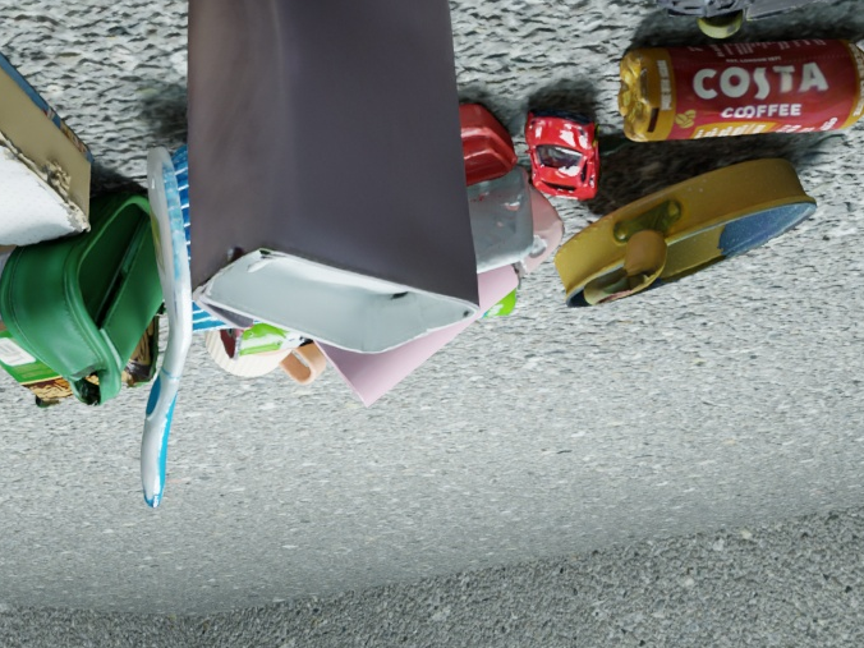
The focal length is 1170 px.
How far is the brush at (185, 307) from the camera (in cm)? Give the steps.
Edges: (169, 149), (160, 502)
Physical size across the line of sight ≈ 24.6 cm
Size in pixels = sqrt((169 - 160)^2 + (502 - 149)^2) = 353 px
Distance from the camera = focal length * physical size / size in pixels = 1170 * 24.6 / 353 = 81.5 cm
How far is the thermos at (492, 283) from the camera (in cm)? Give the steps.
Edges: (342, 377), (558, 214)
Physical size across the line of sight ≈ 19.9 cm
Size in pixels = sqrt((558 - 342)^2 + (377 - 214)^2) = 271 px
Distance from the camera = focal length * physical size / size in pixels = 1170 * 19.9 / 271 = 85.9 cm
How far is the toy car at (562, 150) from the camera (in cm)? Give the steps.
Edges: (564, 114), (564, 198)
Physical size across the line of sight ≈ 5.8 cm
Size in pixels = 198 - 114 = 84 px
Distance from the camera = focal length * physical size / size in pixels = 1170 * 5.8 / 84 = 80.8 cm
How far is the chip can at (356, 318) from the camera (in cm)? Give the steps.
Edges: (197, 295), (514, 286)
Physical size across the line of sight ≈ 25.0 cm
Size in pixels = sqrt((514 - 197)^2 + (295 - 286)^2) = 317 px
Distance from the camera = focal length * physical size / size in pixels = 1170 * 25.0 / 317 = 92.3 cm
